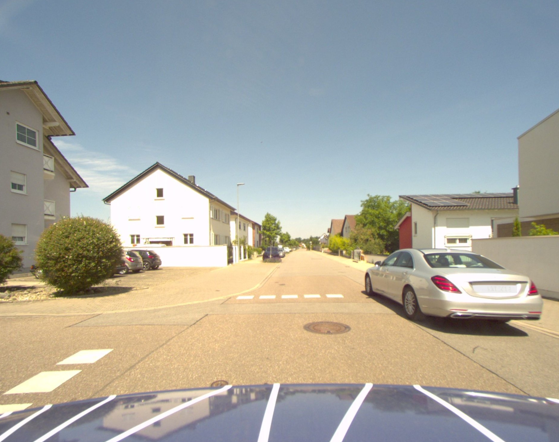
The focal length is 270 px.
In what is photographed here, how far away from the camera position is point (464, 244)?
2161 cm

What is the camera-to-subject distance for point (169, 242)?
28.0 meters

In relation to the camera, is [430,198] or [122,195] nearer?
[430,198]

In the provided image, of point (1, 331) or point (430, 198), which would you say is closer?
point (1, 331)

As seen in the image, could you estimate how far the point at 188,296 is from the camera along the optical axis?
952 cm

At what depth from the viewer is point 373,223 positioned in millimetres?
45176

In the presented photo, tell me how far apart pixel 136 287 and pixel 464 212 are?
23.0 metres

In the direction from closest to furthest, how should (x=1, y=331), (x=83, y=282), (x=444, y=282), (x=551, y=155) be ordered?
1. (x=444, y=282)
2. (x=1, y=331)
3. (x=83, y=282)
4. (x=551, y=155)

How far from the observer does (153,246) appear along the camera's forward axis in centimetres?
2463

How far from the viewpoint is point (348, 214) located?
60.5 meters

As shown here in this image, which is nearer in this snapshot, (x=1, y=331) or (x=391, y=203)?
(x=1, y=331)

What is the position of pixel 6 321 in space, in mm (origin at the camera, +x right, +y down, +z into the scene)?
(-6725, 2484, 6464)

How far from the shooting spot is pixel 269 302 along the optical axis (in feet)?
26.7

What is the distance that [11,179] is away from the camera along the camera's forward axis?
14945 mm

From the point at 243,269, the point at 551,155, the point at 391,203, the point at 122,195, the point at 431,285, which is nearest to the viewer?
the point at 431,285

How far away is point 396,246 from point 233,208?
2672 cm

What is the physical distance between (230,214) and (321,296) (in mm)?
28153

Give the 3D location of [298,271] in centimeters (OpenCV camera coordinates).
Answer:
(138, 368, 1937)

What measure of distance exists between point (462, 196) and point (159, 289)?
89.4ft

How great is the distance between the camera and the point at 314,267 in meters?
22.9

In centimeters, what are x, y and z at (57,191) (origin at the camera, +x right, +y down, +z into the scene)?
(-1614, -208, 2007)

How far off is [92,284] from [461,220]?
24.2 m

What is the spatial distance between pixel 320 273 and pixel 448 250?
439 inches
